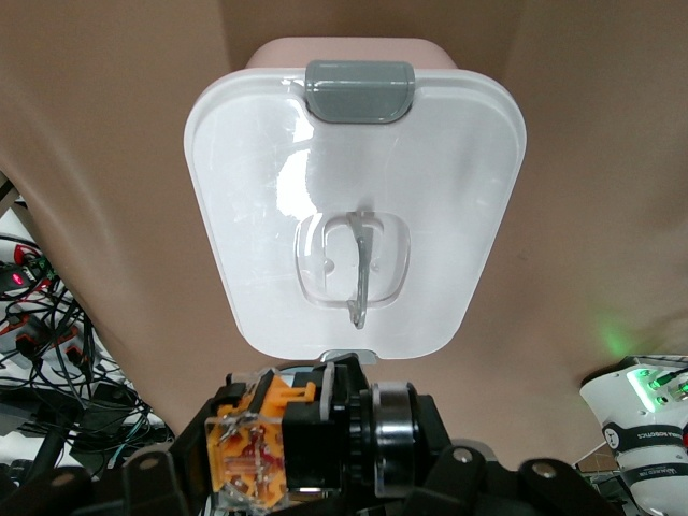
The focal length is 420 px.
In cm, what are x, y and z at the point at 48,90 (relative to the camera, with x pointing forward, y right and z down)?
(39.9, -28.8, -16.4)

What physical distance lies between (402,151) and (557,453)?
4.200 ft

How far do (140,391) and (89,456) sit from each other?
341 mm

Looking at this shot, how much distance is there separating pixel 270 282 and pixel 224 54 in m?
0.213

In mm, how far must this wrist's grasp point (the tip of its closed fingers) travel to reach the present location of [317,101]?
180

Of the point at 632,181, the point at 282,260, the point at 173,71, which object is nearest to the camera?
the point at 282,260

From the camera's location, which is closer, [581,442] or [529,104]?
[529,104]

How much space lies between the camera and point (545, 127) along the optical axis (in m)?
0.439

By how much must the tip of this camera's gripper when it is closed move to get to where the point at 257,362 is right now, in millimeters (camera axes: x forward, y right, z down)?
(622, -157, 135)

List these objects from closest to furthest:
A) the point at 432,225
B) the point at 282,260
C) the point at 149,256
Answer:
the point at 432,225 < the point at 282,260 < the point at 149,256

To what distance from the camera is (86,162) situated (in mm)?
457

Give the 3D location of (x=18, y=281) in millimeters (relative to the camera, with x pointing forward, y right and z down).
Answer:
(590, -469, 31)

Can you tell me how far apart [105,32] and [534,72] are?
15.55 inches

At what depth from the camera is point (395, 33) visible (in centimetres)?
36.9

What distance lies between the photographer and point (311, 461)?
0.123 metres

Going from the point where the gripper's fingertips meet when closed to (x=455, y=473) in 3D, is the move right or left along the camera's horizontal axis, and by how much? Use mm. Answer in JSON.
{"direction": "right", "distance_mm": 38}

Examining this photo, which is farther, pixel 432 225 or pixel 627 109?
pixel 627 109

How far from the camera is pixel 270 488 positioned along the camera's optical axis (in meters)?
0.126

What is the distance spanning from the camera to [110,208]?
0.505m

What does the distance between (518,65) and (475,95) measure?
0.179 m

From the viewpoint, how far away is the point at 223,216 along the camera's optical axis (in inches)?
12.59

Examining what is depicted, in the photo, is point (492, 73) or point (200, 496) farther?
point (492, 73)

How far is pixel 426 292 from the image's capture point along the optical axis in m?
0.398

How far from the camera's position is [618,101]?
419 mm

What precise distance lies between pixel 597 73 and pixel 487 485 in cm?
43.0

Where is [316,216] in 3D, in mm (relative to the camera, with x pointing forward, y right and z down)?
(325, -23, -34)

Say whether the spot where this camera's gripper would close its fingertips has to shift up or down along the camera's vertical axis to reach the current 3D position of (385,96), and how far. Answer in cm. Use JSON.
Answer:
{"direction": "up", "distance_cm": 15.9}
